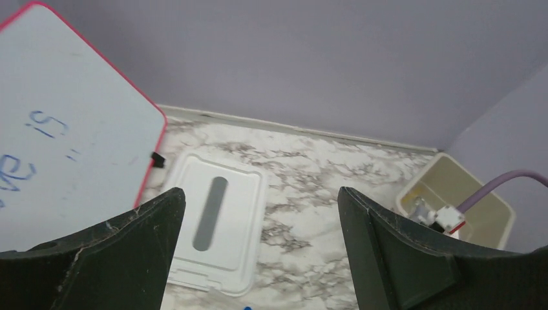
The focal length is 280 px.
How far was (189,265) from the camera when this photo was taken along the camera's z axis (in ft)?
1.605

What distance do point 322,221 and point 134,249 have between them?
584 mm

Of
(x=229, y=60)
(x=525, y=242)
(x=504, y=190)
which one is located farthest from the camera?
(x=504, y=190)

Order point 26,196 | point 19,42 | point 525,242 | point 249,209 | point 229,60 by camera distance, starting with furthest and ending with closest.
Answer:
1. point 525,242
2. point 229,60
3. point 249,209
4. point 19,42
5. point 26,196

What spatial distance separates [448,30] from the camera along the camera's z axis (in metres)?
0.621

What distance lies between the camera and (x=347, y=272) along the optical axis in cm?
58.3

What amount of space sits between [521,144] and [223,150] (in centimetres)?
80.2

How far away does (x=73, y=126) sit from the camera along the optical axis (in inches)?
17.47

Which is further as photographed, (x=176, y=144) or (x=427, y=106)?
(x=427, y=106)

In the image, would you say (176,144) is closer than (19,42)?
No

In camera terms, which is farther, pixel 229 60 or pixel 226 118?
pixel 226 118

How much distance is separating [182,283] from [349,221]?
43.0cm

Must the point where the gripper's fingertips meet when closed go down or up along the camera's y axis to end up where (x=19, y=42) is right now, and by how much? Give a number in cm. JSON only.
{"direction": "up", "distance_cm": 18.5}

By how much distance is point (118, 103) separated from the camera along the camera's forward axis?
1.748 ft

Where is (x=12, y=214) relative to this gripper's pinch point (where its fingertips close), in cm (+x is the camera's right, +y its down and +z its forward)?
(-32.3, 5.2, 19.7)

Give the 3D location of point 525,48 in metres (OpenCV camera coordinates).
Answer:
(0.608, -0.270, 0.677)

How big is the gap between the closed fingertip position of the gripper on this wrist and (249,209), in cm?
45.2

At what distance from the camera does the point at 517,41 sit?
659 millimetres

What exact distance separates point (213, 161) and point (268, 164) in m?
0.138

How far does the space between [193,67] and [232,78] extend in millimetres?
93

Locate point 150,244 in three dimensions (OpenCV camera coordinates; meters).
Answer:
(-0.047, 0.032, 0.104)

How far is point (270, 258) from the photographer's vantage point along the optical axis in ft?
1.811

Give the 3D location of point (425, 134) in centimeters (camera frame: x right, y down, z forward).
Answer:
(49.0, -7.8, 91.6)

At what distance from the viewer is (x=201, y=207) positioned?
559 mm

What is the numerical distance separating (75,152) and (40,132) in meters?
0.054

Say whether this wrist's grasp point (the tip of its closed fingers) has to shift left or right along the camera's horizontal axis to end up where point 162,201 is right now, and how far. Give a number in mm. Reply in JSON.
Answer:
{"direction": "left", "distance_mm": 41}

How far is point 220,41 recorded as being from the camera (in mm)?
604
